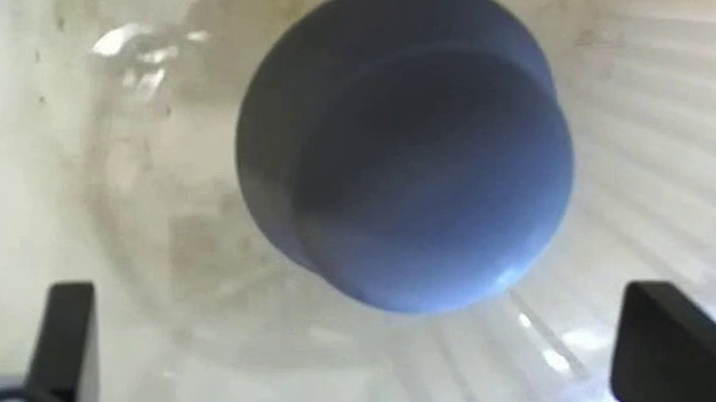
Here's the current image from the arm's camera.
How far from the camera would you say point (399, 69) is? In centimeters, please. 17.6cm
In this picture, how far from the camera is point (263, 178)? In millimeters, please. 186mm
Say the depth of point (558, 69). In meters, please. 0.307m
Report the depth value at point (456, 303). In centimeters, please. 18.9cm
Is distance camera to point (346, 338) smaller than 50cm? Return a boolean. true
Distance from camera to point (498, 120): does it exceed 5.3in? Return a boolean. true
